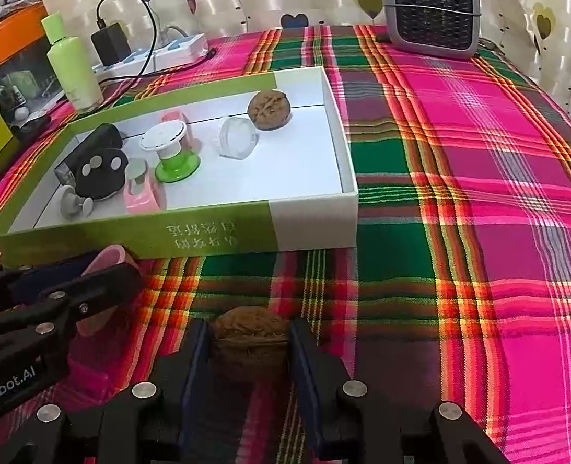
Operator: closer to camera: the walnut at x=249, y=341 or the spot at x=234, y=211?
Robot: The walnut at x=249, y=341
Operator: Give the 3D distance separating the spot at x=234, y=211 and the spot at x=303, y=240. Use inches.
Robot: Around 1.4 inches
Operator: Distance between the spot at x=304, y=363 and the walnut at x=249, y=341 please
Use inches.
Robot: Around 0.9 inches
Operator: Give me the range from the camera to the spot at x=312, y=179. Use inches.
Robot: Around 7.5 inches
